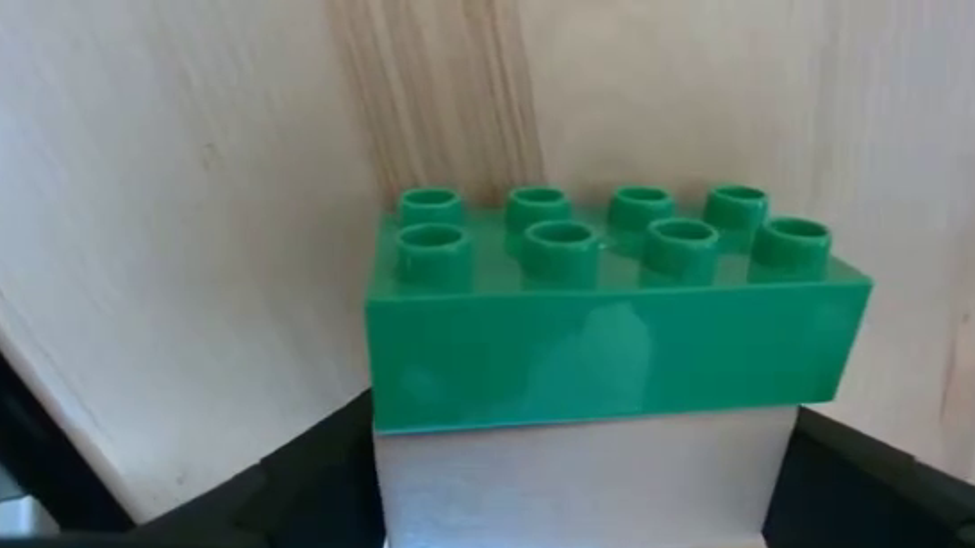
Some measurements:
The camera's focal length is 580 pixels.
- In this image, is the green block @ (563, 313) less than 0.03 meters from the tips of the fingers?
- no
